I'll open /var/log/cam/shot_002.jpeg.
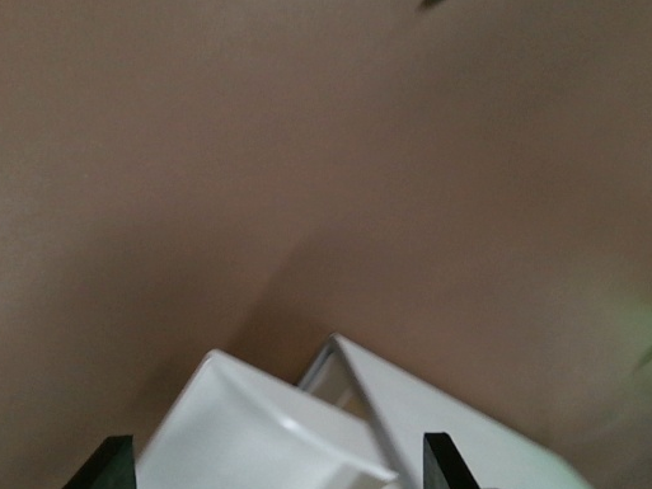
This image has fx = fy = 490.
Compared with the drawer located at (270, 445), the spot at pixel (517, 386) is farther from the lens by 22.9 cm.
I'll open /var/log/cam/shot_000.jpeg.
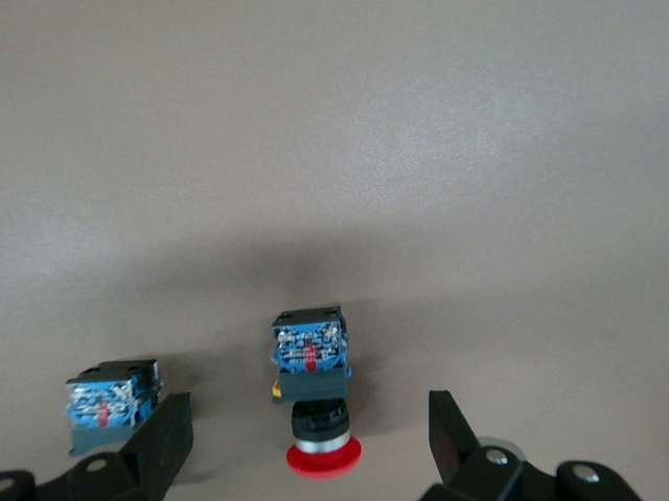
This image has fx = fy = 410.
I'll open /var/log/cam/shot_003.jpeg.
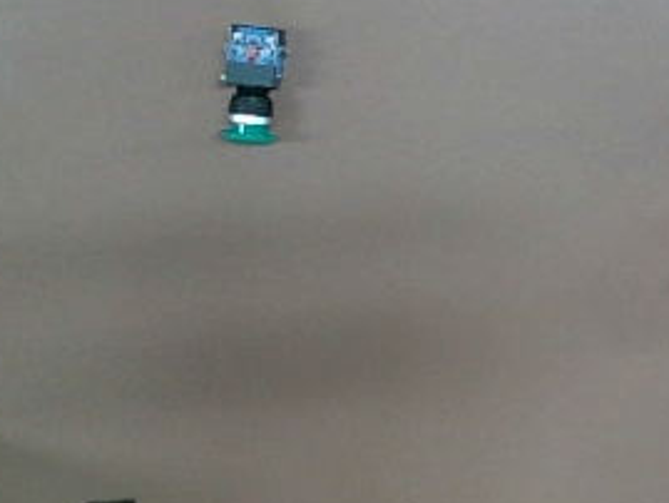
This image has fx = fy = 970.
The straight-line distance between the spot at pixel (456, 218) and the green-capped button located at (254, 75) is 17.0 cm.
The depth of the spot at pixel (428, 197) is 67.9 cm.
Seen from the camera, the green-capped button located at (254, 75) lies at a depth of 65.2 cm.
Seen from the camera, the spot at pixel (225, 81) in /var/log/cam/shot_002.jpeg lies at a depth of 41.9 cm.
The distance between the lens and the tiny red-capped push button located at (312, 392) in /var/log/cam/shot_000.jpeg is 19.7 cm.
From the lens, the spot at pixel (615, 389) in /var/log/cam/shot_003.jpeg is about 68.8 cm away.
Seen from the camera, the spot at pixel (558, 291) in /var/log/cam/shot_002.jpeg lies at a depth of 55.1 cm.
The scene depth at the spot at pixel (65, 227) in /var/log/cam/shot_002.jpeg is 42.2 cm.
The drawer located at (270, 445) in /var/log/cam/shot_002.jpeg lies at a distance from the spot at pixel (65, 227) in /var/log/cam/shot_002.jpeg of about 25.7 cm.
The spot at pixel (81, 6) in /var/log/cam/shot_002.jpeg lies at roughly 38.1 cm from the camera.
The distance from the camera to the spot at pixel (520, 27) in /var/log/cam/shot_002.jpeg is 45.8 cm.
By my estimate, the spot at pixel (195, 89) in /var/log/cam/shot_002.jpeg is 41.5 cm from the camera.
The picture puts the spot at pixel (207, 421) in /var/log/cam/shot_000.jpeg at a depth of 22.9 cm.
